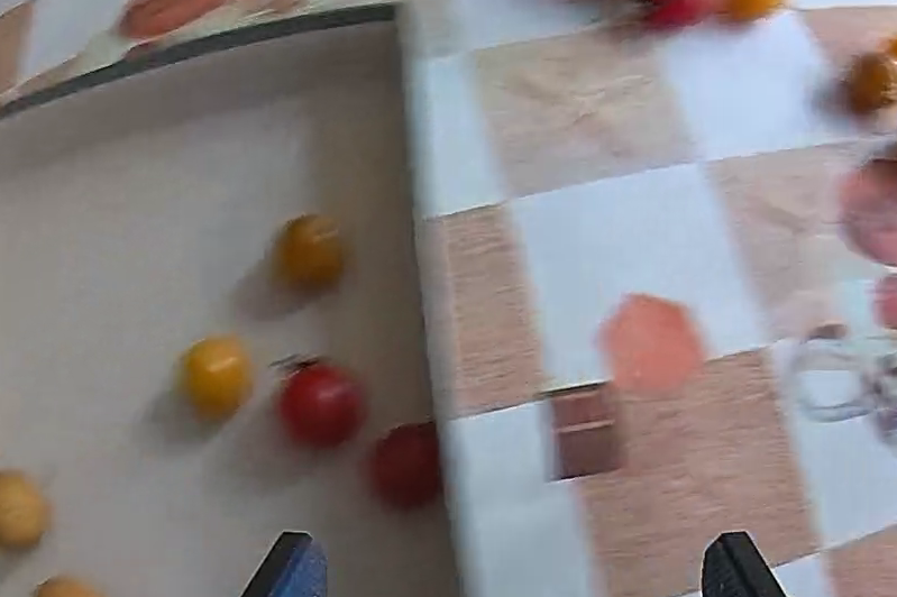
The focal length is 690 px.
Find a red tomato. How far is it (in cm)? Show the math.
Location: (323, 400)
Endpoints: (283, 387), (359, 425)
Size in pixels = √((359 − 283)² + (425 − 387)²) = 85 px
True size ≈ 2.3 cm
Depth = focal length × true size ÷ size in pixels = 690 × 2.3 ÷ 85 = 18.7 cm
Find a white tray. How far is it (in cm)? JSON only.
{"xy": [99, 227], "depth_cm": 21.1}
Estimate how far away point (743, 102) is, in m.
0.221
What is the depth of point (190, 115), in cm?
22.1
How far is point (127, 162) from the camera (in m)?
0.218
